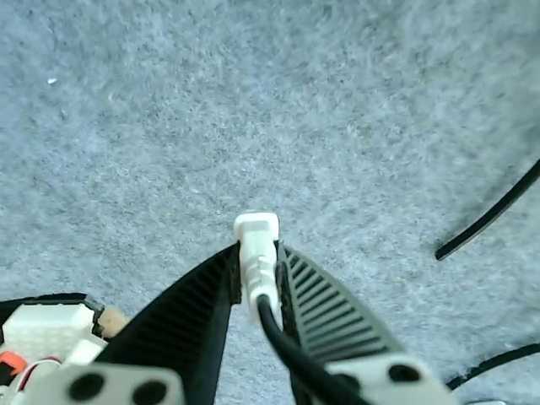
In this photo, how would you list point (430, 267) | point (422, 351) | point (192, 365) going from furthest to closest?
point (422, 351), point (430, 267), point (192, 365)

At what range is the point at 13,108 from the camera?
6.66 inches

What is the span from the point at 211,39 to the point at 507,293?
0.177 m

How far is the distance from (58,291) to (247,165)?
0.159m

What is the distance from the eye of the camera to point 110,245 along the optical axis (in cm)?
21.0

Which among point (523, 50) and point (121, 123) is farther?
point (121, 123)

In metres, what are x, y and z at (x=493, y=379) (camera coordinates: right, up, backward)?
(0.131, -0.103, -0.224)

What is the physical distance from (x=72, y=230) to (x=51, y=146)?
0.051 meters

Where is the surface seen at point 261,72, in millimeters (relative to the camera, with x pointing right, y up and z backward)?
(-3, 49, -143)

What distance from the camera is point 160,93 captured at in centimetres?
15.4

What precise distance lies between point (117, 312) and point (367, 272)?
6.29 inches

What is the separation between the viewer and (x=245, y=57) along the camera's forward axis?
0.462 feet

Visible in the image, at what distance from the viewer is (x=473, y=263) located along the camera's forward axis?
179 millimetres

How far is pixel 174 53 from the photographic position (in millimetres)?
144

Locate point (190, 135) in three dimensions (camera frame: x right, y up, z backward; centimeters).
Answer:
(-3.4, 2.9, -16.3)

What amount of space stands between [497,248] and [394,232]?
0.149ft

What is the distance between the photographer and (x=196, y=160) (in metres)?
0.170

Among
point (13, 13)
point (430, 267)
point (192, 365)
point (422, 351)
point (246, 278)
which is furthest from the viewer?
point (422, 351)

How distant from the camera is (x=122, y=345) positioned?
0.274ft

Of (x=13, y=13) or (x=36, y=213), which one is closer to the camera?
(x=13, y=13)

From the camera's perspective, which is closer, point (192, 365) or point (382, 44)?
point (192, 365)

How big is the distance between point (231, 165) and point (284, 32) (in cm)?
6.0

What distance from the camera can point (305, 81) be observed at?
0.467 feet
